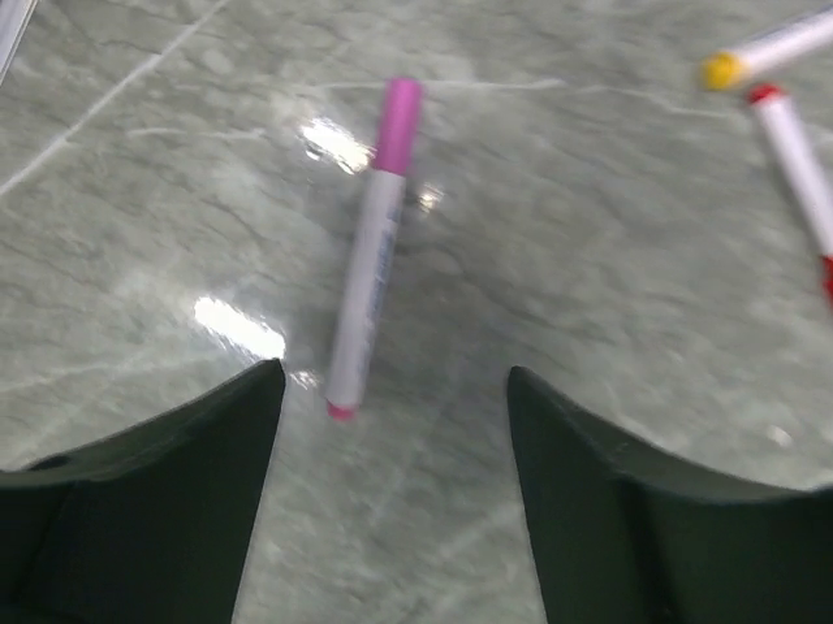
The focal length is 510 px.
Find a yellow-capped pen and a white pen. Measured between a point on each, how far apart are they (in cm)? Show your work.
Yellow-capped pen: at (768, 55), depth: about 17.5 cm
White pen: at (366, 287), depth: about 18.1 cm
Offset in the image plane: about 16.1 cm
Depth offset = 18.1 - 17.5 = 0.6 cm
Straight-line distance = sqrt(offset in the image plane^2 + depth offset^2) = sqrt(16.1^2 + 0.6^2) = 16.1 cm
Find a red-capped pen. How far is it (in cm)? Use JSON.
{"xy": [794, 148], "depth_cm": 18.6}
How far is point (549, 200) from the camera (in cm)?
18.9
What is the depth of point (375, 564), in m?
0.22
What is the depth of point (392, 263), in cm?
19.0
